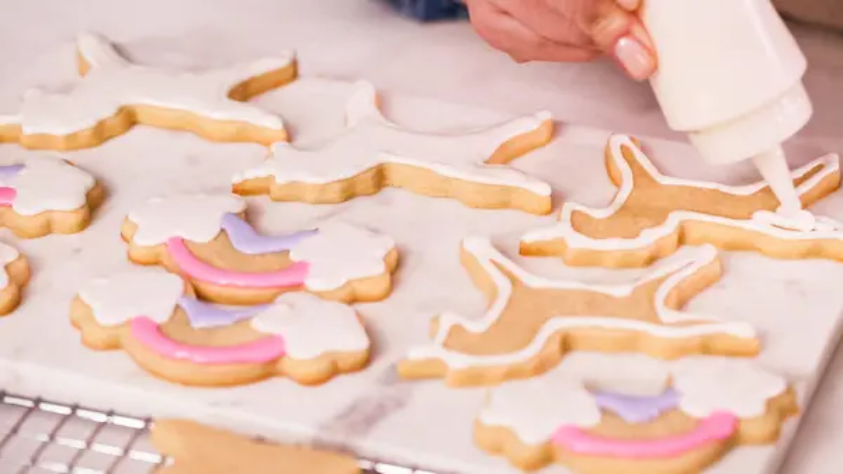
The longest visible dimension of the cookie near (575, 319) is 9.2 centimetres.
Of the white icing near (555, 325) and the pink icing near (648, 447), the bigger one in real life is the white icing.
